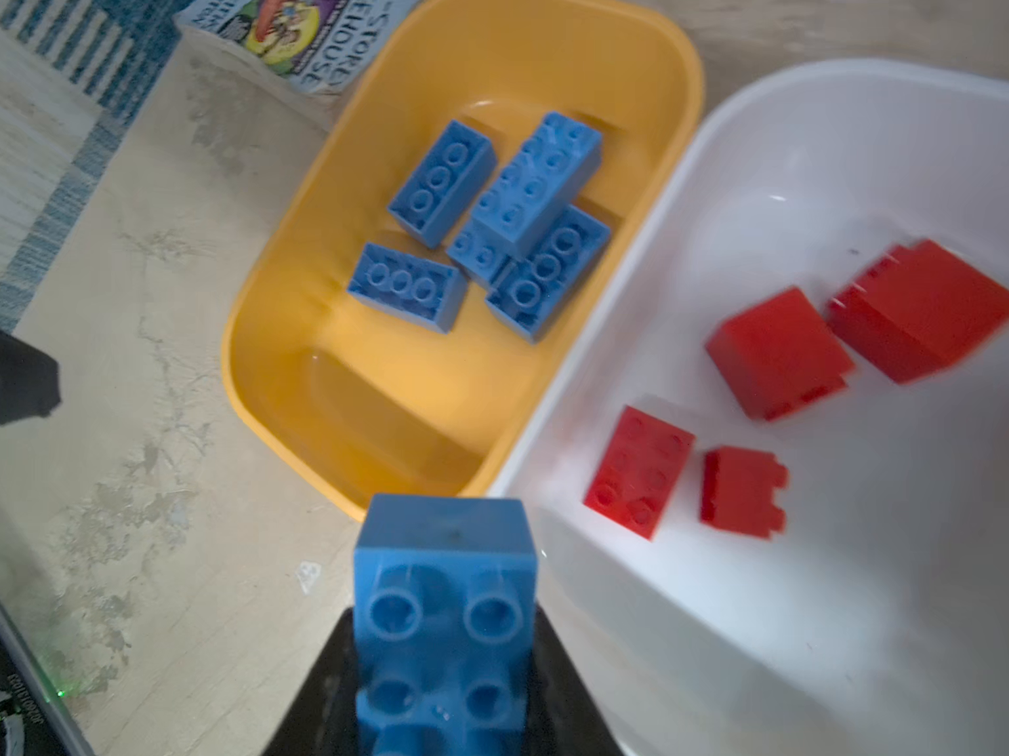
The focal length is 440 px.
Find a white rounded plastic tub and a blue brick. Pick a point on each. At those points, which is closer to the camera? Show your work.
White rounded plastic tub: pixel (861, 649), depth ≈ 17.6 cm
Blue brick: pixel (445, 553), depth ≈ 7.4 cm
Compare the depths: 7.4 < 17.6
Answer: blue brick
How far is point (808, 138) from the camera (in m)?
0.186
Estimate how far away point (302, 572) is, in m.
0.265
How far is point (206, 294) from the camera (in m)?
0.334
